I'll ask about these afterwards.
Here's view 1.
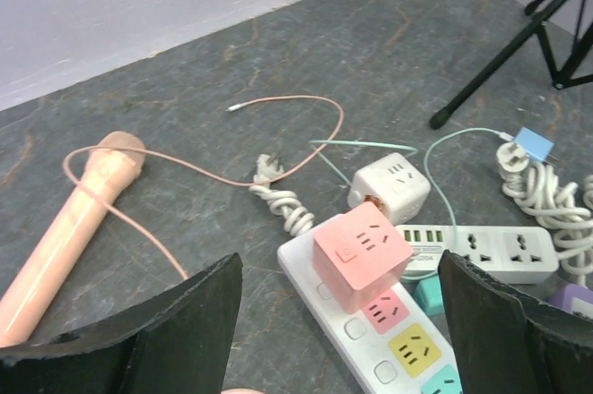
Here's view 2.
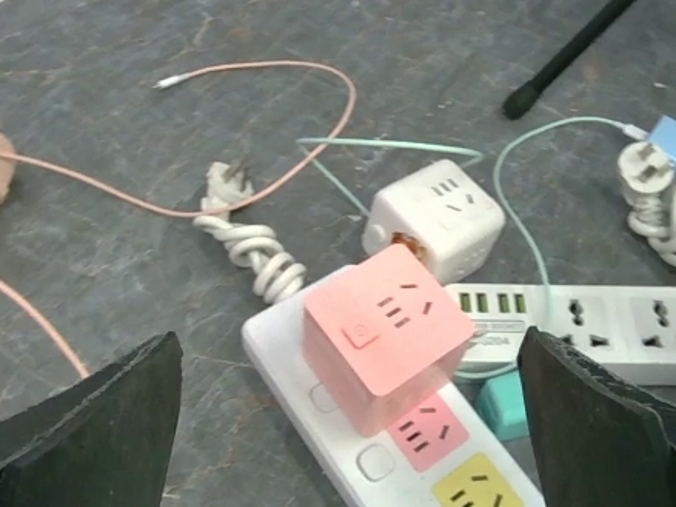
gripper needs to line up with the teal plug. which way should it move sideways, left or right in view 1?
right
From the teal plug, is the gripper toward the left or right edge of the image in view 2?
left
